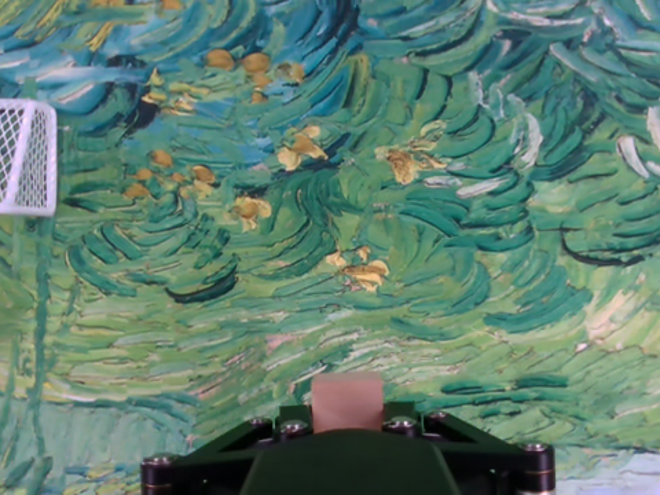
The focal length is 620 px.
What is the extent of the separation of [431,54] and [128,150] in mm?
187

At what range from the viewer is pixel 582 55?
14.63 inches

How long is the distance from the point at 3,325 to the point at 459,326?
266 mm

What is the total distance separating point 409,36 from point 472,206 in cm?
10.8

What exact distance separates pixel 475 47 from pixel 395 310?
164 millimetres

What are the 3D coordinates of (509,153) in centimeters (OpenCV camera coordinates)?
(10.8, -5.6, 37.0)

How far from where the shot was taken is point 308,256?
369 mm

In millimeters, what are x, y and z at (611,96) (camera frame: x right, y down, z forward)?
(170, -91, 372)

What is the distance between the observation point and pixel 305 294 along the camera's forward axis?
368 millimetres

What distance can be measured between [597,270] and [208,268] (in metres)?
0.23

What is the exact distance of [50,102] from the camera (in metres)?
0.37

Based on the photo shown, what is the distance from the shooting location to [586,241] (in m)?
0.37

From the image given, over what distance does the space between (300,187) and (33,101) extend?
152mm

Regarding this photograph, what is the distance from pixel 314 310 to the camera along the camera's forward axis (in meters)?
0.37

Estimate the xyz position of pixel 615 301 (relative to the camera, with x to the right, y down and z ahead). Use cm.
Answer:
(17.2, 3.3, 37.0)

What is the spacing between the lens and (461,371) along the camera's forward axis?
0.37 m

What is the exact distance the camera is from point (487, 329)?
1.208ft

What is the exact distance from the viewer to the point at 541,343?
369 millimetres
